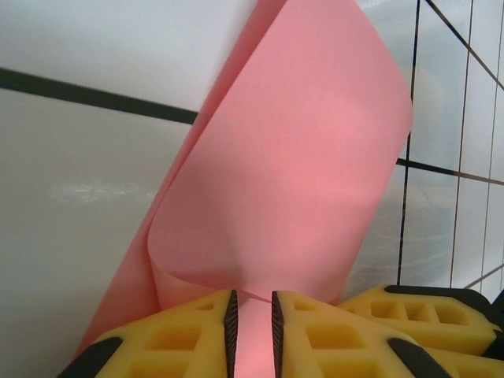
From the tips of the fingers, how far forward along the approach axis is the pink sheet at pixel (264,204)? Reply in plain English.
The remaining forward travel before the fingers are even with the pink sheet at pixel (264,204) is 2.5 centimetres.
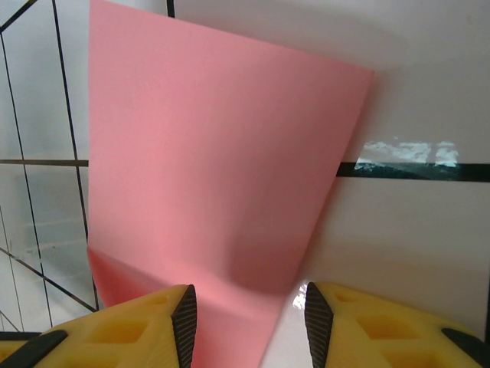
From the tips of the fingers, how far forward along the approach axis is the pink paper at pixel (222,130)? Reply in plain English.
The remaining forward travel before the fingers are even with the pink paper at pixel (222,130) is 2.8 centimetres.
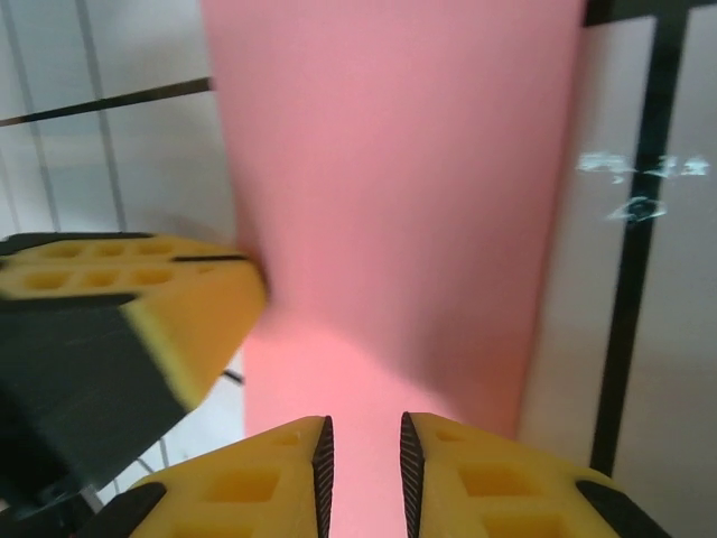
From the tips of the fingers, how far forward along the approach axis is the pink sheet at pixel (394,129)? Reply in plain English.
The remaining forward travel before the fingers are even with the pink sheet at pixel (394,129) is 2.8 centimetres.
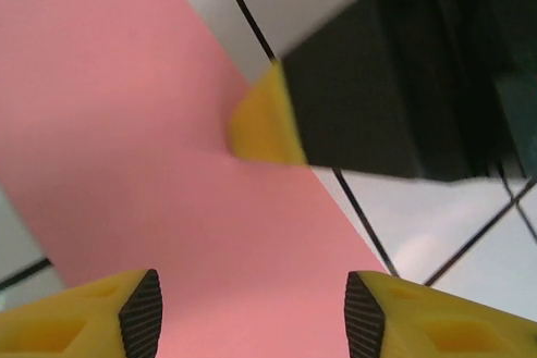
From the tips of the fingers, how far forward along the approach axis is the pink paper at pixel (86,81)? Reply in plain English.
The remaining forward travel before the fingers are even with the pink paper at pixel (86,81) is 9.8 centimetres.
